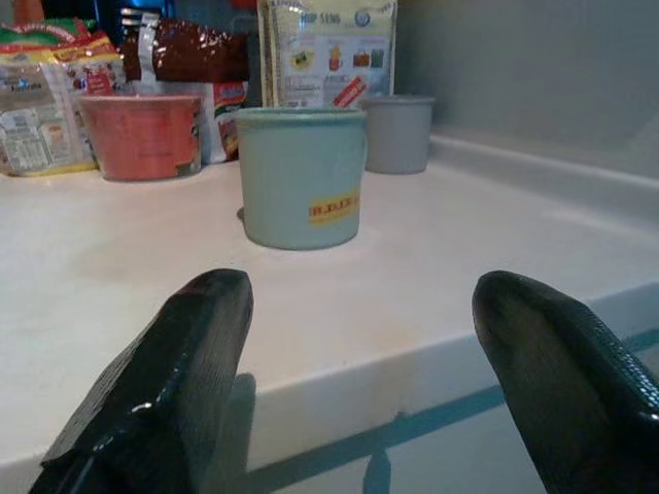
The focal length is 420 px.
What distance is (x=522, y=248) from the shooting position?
10.63 inches

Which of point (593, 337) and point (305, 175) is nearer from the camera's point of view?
point (593, 337)

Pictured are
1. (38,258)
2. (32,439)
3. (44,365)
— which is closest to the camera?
(32,439)

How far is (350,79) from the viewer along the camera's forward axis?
0.493m

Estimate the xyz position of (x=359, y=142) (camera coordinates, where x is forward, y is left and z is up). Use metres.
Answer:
(0.267, -0.017, 0.067)

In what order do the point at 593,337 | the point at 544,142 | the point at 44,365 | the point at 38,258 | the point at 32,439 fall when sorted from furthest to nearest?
the point at 544,142 > the point at 38,258 > the point at 44,365 > the point at 32,439 > the point at 593,337

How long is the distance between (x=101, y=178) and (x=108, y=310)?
0.320 metres

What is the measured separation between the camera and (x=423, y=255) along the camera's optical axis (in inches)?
10.11

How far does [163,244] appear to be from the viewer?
270 millimetres

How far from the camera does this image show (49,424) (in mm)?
127

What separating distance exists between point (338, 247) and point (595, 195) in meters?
0.221

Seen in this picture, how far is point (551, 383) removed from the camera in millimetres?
72

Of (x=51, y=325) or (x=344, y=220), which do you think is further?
(x=344, y=220)

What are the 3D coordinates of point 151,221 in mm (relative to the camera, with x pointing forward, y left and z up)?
(314, 138, 19)

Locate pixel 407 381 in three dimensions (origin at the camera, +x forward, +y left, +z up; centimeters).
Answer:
(17.8, -3.2, -5.8)

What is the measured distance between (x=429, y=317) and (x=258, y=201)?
128mm

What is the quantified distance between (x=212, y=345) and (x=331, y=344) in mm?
103

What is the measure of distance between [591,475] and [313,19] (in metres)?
0.489

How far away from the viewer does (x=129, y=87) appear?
50.3cm

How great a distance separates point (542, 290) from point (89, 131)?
0.468m

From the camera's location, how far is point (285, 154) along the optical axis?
0.242m

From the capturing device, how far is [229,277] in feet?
0.318
